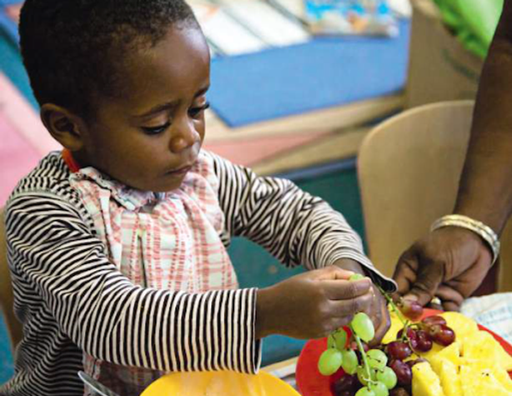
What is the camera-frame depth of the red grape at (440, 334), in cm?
107.5
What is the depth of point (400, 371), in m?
1.027
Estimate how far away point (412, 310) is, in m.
1.118
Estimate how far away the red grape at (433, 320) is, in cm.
109.7
